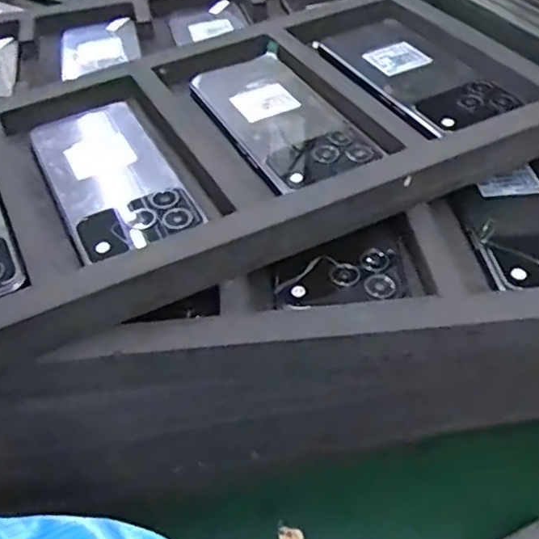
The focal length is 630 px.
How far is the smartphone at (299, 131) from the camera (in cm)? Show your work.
Edge pixels: (190, 83), (384, 153)
True span across the line of sight ≈ 14.2 cm
Span in the image = √((384 − 190)² + (153 − 83)²) = 206 px
Distance = focal length × true span / span in the image = 630 × 14.2 / 206 = 43.4 cm
